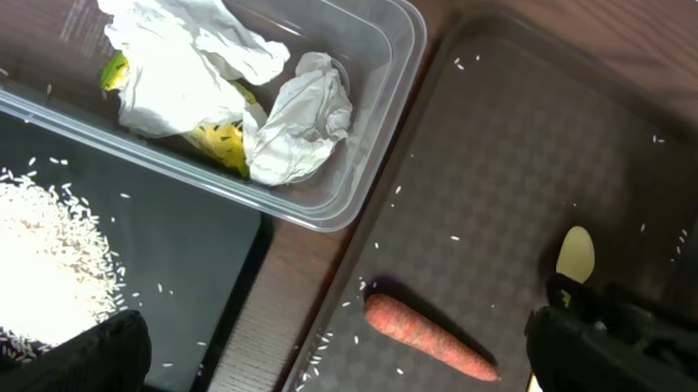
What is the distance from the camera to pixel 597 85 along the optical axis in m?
0.343

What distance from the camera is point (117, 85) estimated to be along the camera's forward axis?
26.6cm

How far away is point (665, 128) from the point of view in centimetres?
35.9

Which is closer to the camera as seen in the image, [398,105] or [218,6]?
[398,105]

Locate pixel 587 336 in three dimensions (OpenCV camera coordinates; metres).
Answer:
(0.045, 0.026, 0.077)

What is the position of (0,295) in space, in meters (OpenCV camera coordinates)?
(-0.241, 0.069, 0.270)

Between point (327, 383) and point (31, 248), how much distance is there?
23.6 cm

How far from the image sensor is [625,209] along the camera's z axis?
358 millimetres

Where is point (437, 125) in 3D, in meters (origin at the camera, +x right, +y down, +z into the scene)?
(0.069, -0.056, 0.321)

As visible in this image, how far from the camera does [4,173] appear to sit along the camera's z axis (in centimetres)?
26.5

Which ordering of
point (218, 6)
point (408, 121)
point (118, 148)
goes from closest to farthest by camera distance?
point (118, 148)
point (218, 6)
point (408, 121)

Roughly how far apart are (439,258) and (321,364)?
12.5cm

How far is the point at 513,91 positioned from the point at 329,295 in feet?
0.724

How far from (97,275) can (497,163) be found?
0.315m

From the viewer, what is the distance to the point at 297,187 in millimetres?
302

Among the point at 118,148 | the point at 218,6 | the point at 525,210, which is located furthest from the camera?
the point at 525,210

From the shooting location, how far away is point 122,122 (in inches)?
10.58

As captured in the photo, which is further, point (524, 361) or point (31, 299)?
point (524, 361)

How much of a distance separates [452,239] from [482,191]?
0.152 ft

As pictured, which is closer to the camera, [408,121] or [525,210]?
[408,121]

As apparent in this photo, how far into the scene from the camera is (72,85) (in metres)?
0.270

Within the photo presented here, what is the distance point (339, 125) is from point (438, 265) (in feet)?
0.465

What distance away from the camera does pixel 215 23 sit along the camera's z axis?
264 mm
